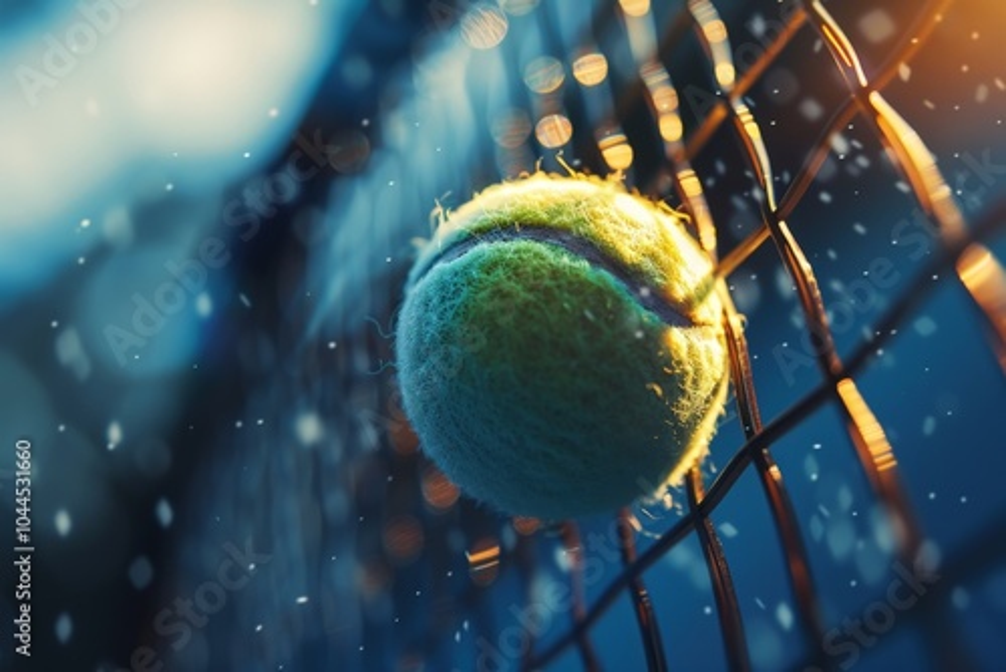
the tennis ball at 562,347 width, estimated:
6.7 cm
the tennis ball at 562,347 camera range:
25.7 cm
